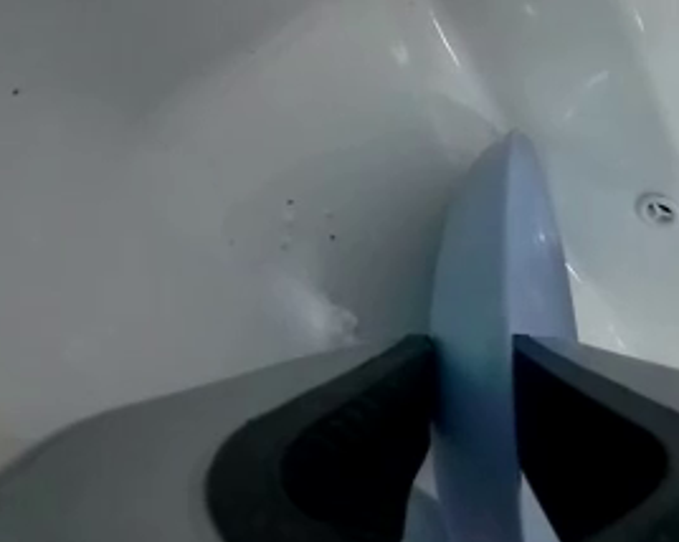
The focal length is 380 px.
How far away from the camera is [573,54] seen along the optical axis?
0.150m

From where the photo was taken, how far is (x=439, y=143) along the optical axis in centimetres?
21.3

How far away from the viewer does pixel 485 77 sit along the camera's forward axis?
0.199m

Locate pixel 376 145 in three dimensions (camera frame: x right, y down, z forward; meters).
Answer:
(0.018, -0.067, 0.201)

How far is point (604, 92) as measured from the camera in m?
0.155

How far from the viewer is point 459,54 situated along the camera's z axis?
0.637ft

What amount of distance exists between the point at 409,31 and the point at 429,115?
0.051m

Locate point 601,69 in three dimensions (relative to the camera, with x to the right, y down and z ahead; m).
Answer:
(0.133, -0.100, 0.146)

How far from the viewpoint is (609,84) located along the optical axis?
14.9 centimetres

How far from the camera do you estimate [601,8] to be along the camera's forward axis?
121 millimetres

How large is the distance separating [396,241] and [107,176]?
0.149m

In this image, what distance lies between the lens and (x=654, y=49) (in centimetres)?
12.4

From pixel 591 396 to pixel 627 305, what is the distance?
289mm

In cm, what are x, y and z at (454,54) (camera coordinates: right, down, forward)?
(6.3, -12.7, 19.5)

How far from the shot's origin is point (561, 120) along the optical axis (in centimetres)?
18.8

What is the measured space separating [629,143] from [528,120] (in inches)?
2.58
